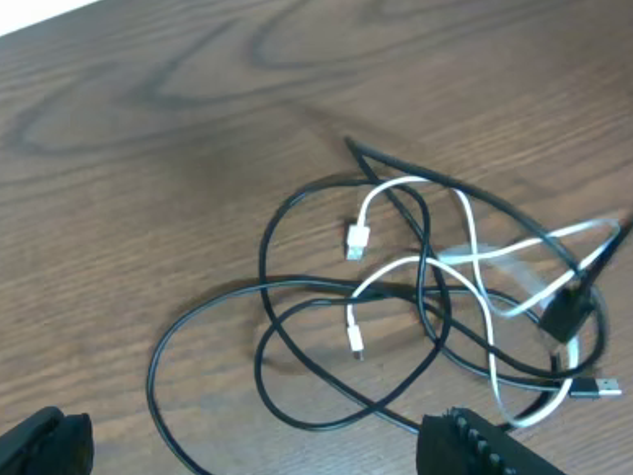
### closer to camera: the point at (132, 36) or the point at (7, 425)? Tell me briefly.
the point at (7, 425)

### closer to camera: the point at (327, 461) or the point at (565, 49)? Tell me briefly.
the point at (327, 461)

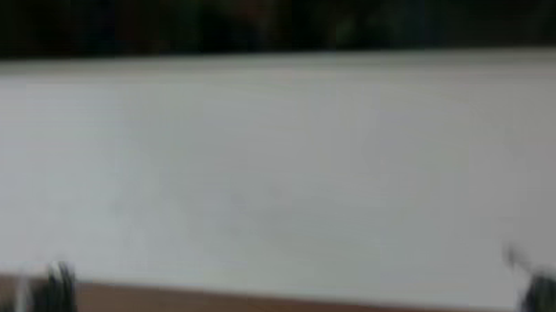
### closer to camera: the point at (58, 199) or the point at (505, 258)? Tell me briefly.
the point at (505, 258)

